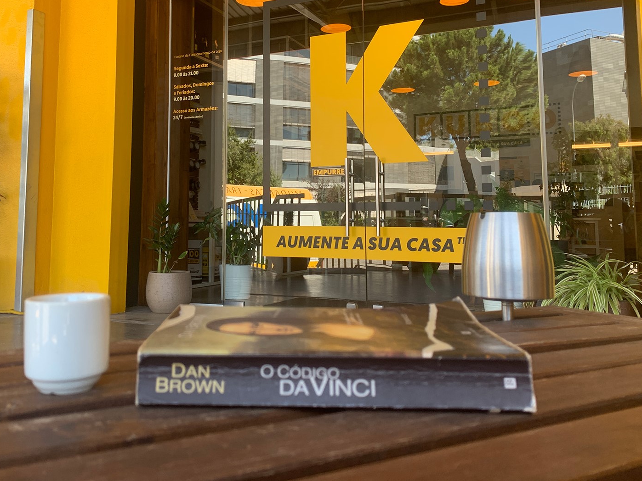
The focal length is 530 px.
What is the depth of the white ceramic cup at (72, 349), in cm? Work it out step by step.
Edge pixels: (66, 293), (66, 394)
True size ≈ 12.0 cm
Size in the image = 394 − 293 = 101 px
Distance from the camera = focal length × true size / size in the image = 530 × 12.0 / 101 = 63.0 cm
